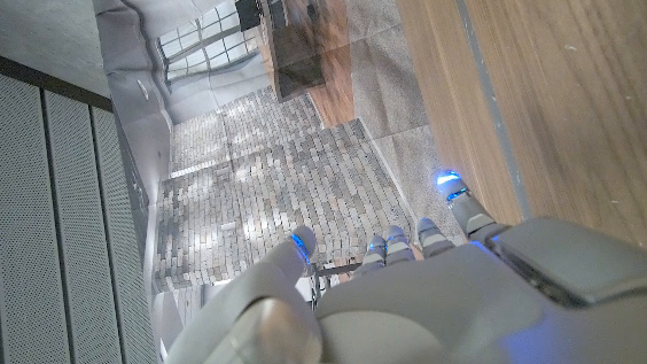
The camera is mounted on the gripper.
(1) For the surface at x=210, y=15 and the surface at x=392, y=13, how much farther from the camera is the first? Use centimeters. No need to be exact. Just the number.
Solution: 14
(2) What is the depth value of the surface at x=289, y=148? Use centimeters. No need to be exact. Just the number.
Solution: 62
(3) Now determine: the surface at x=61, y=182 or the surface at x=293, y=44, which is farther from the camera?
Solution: surface at x=61, y=182
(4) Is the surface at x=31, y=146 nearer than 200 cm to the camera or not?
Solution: Yes.
